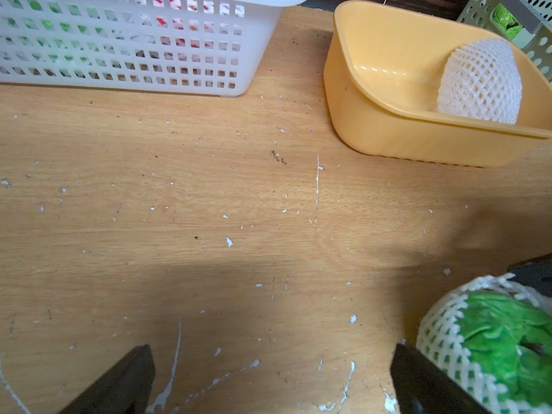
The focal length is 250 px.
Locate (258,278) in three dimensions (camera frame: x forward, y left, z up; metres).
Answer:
(0.182, 0.013, -0.050)

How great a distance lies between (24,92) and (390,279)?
1.113ft

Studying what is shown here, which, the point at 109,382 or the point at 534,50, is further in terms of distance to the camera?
the point at 534,50

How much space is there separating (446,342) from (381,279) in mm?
63

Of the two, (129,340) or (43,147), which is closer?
(129,340)

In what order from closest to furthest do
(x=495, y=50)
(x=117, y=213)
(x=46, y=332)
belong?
1. (x=46, y=332)
2. (x=117, y=213)
3. (x=495, y=50)

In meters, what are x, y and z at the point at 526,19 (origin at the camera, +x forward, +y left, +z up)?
(0.339, -0.319, 0.224)

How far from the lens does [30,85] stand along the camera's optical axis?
0.699ft

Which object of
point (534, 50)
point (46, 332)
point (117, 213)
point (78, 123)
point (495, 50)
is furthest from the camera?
point (534, 50)

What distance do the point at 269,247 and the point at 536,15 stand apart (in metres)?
0.435

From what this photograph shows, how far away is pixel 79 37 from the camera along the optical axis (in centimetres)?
17.8

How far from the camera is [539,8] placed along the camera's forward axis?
1.464ft

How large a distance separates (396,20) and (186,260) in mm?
324

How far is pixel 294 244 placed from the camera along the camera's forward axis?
7.92 inches

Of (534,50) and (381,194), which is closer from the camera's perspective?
(381,194)

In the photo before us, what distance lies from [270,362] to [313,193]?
0.132 metres

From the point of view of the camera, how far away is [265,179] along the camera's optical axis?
224 mm

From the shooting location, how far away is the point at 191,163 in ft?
0.704

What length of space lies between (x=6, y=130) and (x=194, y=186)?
149 millimetres

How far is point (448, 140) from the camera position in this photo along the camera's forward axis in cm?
24.3

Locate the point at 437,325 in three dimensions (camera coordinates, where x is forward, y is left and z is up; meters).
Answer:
(0.155, -0.098, -0.068)

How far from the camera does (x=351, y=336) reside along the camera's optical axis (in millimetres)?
178

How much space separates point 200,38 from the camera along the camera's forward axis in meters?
0.190
